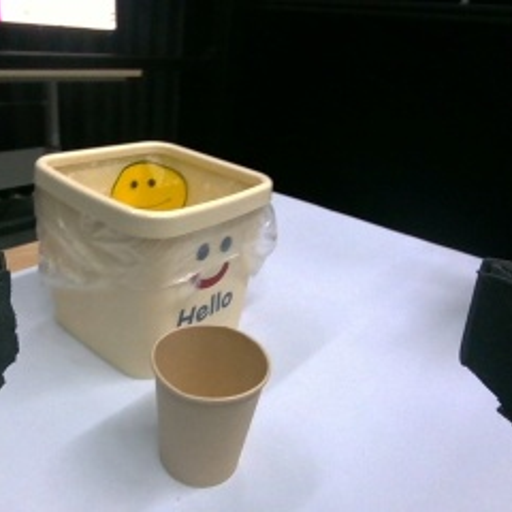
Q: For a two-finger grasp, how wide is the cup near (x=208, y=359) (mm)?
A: 55
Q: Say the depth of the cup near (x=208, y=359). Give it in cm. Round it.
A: 32
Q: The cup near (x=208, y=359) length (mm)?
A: 100
